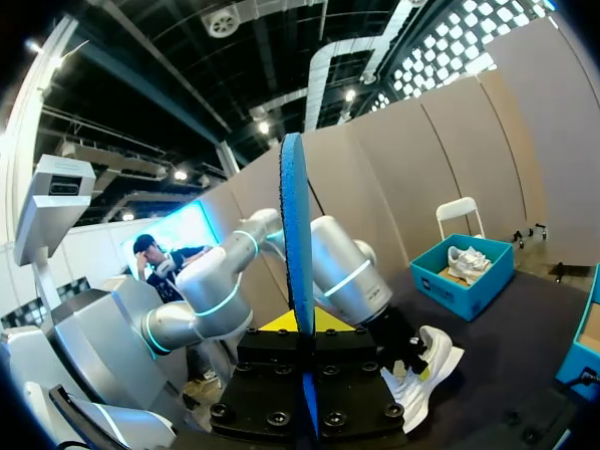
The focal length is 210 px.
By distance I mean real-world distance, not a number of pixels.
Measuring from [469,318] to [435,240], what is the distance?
5.442 ft

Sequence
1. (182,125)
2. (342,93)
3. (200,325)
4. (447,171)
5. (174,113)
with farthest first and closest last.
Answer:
(342,93), (182,125), (174,113), (447,171), (200,325)

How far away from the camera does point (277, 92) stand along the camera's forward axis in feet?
15.09

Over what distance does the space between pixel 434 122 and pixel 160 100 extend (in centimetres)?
454.2

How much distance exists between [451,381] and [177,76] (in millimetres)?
5012

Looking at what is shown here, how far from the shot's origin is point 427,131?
5.466 ft

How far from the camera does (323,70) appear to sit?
12.993 ft

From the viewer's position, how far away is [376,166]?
1.92 meters

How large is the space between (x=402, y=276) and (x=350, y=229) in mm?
875

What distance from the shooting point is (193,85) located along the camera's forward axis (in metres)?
3.32

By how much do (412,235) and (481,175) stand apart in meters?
1.00

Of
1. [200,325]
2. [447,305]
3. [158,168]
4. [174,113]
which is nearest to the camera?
[200,325]

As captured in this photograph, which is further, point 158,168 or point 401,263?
point 158,168

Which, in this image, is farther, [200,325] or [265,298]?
[265,298]

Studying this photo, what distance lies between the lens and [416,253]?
6.508 ft

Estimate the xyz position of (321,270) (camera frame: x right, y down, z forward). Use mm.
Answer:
(35, 74, 334)

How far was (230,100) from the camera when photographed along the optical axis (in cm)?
432.2

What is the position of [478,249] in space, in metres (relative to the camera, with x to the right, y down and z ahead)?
(0.746, 0.098, 0.650)

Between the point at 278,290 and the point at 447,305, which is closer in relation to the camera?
the point at 447,305

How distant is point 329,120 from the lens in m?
5.37

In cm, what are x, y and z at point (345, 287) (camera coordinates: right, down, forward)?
(7.1, 9.8, 31.4)

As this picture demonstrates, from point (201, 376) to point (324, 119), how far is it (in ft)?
20.57

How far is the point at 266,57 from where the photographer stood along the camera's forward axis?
133.82 inches
